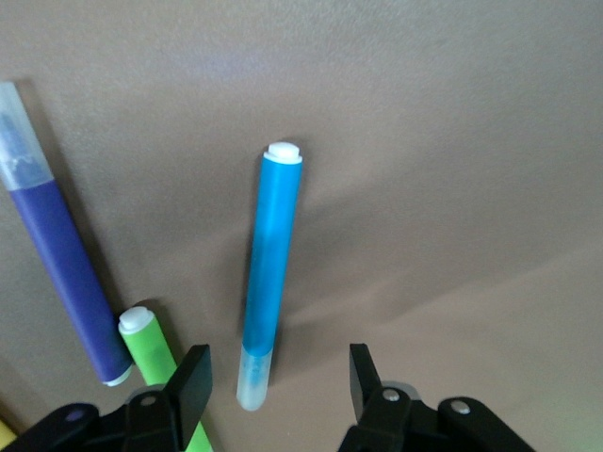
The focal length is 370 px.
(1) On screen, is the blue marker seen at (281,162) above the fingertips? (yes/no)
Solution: yes
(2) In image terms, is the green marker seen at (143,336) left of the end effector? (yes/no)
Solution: yes
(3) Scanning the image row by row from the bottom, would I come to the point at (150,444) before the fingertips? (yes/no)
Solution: yes
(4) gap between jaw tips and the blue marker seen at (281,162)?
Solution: 3.5 in
